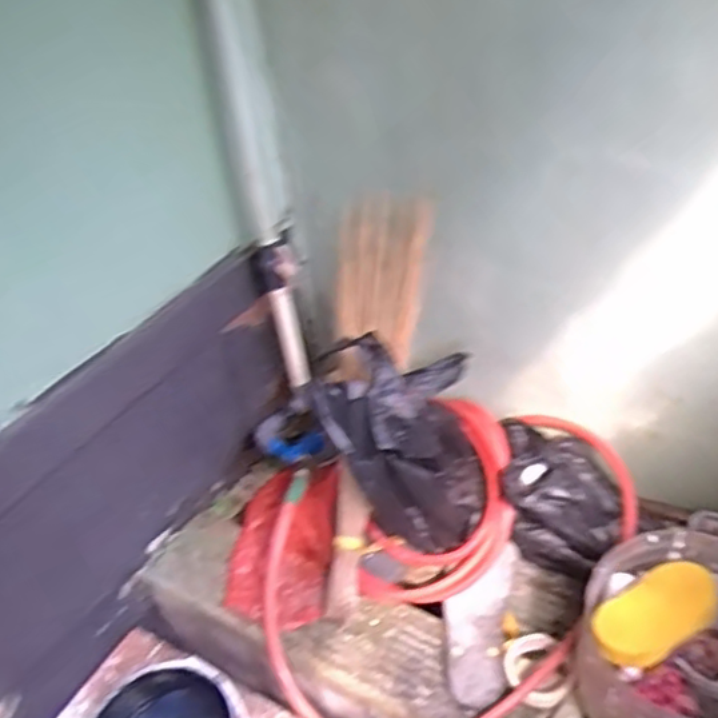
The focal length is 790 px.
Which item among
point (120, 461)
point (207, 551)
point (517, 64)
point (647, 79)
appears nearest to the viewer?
point (647, 79)

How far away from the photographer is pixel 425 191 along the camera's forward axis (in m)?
1.170

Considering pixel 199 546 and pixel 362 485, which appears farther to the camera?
pixel 199 546

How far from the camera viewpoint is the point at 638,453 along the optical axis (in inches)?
45.54

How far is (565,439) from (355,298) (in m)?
0.385

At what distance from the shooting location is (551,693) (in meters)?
1.018

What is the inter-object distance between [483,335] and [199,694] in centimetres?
63.8

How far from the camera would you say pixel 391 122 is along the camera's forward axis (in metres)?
1.140

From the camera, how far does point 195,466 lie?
128.1 cm

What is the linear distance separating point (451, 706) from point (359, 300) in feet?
1.908

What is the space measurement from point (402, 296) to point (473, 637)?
1.592ft

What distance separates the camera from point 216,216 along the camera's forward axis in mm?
1193

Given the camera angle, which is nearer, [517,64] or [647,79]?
[647,79]

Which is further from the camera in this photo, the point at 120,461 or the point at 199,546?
the point at 199,546

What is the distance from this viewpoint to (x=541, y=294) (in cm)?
113.4

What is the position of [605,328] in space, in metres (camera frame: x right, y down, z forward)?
(0.348, -0.042, 1.087)

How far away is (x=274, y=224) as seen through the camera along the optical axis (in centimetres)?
123.4

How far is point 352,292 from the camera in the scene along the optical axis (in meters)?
1.205

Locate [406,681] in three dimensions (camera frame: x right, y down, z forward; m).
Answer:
(0.065, 0.436, 1.067)

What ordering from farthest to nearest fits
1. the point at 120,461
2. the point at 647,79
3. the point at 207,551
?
the point at 207,551
the point at 120,461
the point at 647,79

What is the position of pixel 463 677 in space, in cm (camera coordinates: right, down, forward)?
(14.0, 42.3, 104.0)

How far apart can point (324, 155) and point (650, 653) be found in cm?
80.1

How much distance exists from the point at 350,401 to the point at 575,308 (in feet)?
1.149
